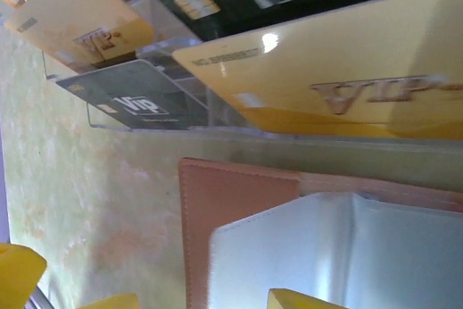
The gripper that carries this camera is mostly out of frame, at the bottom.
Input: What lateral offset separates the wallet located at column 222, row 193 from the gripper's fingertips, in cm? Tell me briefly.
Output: Should be 0.9cm right.
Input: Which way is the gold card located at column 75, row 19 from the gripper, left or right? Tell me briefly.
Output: The gold card located at column 75, row 19? left.
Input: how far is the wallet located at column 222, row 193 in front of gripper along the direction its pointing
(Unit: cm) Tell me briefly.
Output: About 5.8cm.
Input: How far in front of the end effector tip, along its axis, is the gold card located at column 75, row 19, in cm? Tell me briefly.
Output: Looks like 6.8cm.
